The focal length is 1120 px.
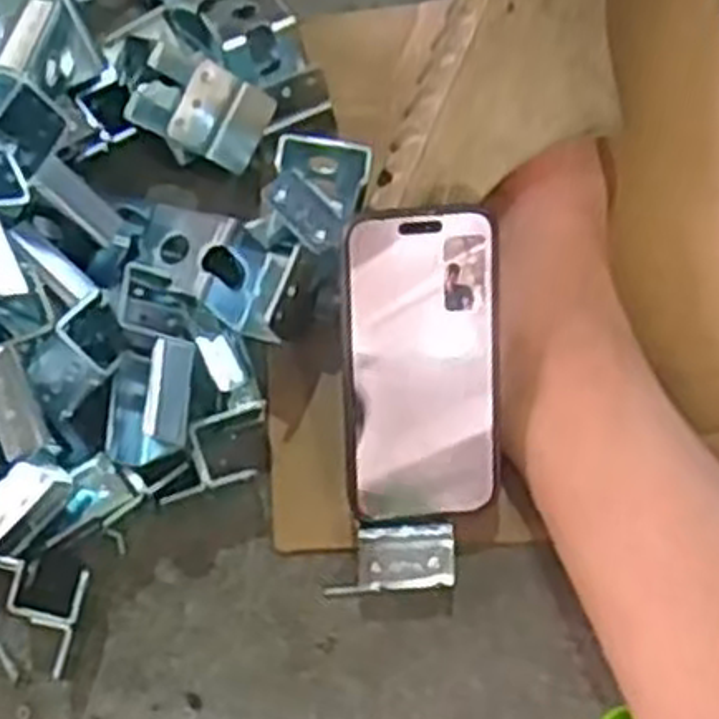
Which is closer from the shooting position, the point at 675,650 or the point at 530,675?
the point at 675,650

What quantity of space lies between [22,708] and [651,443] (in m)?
0.32

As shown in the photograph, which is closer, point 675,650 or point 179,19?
point 675,650

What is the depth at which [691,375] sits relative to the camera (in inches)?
22.39

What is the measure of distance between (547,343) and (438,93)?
12.7 centimetres

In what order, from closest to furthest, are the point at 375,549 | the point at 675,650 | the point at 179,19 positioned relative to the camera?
the point at 675,650
the point at 375,549
the point at 179,19

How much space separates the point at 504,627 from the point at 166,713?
16.9 cm

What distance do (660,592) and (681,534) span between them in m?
0.03

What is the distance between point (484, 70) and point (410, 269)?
0.312 feet

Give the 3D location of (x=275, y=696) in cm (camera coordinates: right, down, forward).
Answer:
(-4.1, 16.1, 54.1)

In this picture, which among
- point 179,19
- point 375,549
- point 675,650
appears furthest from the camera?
point 179,19

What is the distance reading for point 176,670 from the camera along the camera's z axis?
0.54 meters

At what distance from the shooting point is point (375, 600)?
557 millimetres

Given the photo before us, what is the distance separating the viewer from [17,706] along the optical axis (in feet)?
1.73

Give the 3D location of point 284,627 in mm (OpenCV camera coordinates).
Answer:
(-37, 131, 551)

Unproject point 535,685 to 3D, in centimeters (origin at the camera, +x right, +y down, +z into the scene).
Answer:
(8.4, 15.7, 55.6)

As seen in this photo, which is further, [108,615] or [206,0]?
[206,0]

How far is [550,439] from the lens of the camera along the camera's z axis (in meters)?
0.53

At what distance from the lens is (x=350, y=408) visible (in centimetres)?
52.4

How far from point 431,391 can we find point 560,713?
169 millimetres

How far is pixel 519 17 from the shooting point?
1.640 feet

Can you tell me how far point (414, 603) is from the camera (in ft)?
1.83

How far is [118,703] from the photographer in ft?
1.75
